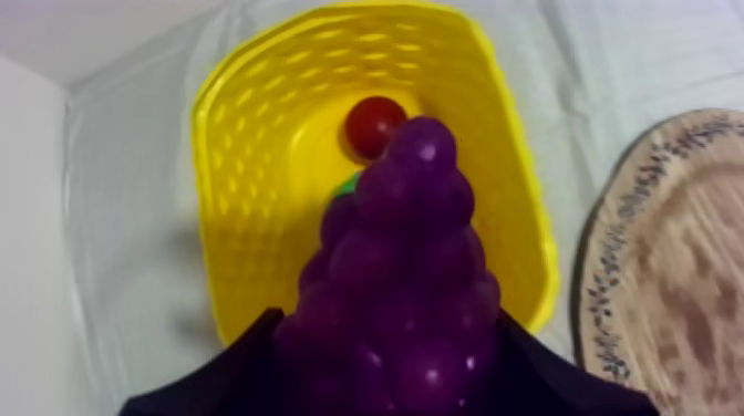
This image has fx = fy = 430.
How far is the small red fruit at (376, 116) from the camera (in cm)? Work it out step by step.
Actual size ≈ 4.8 cm
Endpoints: (353, 149), (390, 98)
Size in pixels = √((390 − 353)² + (149 − 98)²) = 63 px
Depth = focal length × actual size / size in pixels = 430 × 4.8 / 63 = 32.8 cm
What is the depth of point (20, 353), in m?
0.300
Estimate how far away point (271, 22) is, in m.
0.387
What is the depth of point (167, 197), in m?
0.391
